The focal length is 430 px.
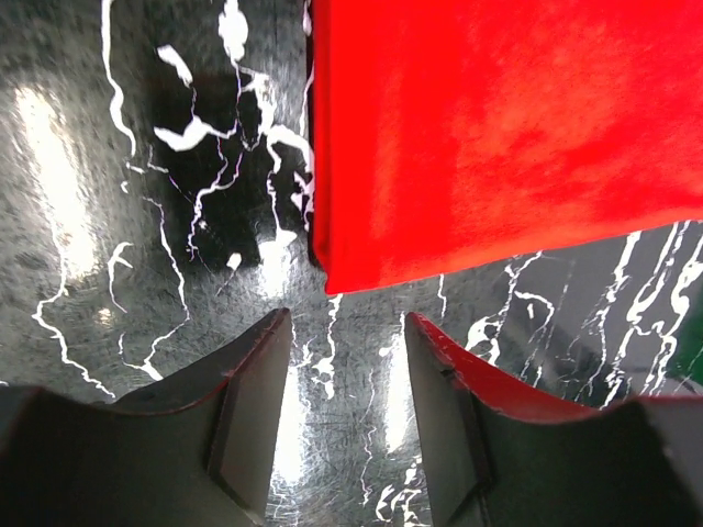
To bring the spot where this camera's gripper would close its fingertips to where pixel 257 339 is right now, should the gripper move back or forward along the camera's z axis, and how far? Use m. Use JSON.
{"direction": "back", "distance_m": 0.038}

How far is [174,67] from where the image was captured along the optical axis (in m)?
0.127

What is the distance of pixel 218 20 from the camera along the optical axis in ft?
0.410

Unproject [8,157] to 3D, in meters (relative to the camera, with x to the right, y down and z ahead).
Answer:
(-0.099, -0.032, 0.121)

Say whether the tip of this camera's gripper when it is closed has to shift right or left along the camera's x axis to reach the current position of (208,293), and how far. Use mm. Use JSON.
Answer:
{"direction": "left", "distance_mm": 54}

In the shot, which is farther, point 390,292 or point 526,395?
point 390,292

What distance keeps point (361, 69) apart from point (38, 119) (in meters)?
0.096

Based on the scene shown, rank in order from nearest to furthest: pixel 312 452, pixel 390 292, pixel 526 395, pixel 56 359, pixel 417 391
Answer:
pixel 526 395 → pixel 417 391 → pixel 56 359 → pixel 390 292 → pixel 312 452

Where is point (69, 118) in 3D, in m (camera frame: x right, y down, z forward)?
(-0.082, -0.043, 0.123)

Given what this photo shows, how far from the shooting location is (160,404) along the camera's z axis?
0.066 metres

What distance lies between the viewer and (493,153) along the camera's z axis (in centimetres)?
16.7

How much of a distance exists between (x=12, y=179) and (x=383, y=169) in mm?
115

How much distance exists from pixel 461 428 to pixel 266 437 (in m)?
0.058

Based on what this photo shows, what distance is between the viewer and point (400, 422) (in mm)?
243

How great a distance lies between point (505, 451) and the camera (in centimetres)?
5.4

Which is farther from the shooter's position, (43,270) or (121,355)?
(121,355)

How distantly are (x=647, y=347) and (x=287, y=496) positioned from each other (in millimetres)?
273

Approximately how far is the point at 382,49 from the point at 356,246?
0.069 metres

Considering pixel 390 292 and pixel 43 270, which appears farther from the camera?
pixel 390 292

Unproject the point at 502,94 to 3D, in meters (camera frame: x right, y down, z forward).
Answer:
(0.055, -0.064, 0.158)

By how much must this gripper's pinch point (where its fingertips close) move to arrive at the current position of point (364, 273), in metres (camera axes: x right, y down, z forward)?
(0.006, -0.017, 0.023)

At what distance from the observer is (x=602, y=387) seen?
0.313 meters

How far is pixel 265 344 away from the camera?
10.8 cm

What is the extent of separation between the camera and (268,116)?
0.143 metres

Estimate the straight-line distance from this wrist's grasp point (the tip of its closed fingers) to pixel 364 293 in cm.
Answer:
4.3

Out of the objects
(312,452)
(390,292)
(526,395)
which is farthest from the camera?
(312,452)

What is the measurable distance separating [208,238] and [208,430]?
0.098 m
